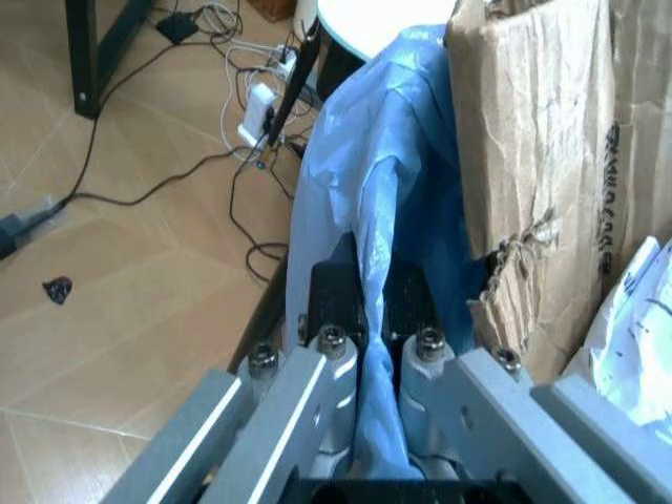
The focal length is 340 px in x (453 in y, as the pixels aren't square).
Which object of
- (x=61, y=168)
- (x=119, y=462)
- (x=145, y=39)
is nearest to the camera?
(x=119, y=462)

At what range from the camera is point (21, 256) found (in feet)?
2.555

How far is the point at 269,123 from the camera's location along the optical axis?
1.242m

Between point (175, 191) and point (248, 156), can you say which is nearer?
point (175, 191)

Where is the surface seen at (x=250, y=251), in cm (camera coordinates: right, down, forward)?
(-25.6, -0.9, 106.1)

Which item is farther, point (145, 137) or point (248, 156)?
point (248, 156)

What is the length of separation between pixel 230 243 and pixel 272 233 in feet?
0.481

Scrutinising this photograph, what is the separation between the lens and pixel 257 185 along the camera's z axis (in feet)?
3.941

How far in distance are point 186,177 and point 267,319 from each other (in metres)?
0.720

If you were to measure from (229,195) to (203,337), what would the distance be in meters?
0.394

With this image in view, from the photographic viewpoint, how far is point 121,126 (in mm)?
1055

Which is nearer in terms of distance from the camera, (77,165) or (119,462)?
(119,462)

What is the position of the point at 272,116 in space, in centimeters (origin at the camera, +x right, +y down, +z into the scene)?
(-21.7, -37.9, 122.9)

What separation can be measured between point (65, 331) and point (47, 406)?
126mm

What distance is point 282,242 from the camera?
113.6 centimetres

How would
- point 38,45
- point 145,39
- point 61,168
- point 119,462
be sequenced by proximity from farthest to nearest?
point 145,39, point 38,45, point 61,168, point 119,462

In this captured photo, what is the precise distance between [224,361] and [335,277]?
83.4 centimetres

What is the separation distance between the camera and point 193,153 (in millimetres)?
1134

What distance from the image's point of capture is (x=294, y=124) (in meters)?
1.440

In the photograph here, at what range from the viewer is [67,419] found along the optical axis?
0.684 m

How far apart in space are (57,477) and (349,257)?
809 millimetres

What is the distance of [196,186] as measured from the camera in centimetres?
108.2

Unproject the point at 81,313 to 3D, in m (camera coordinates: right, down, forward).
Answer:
(-0.580, 0.101, 0.779)
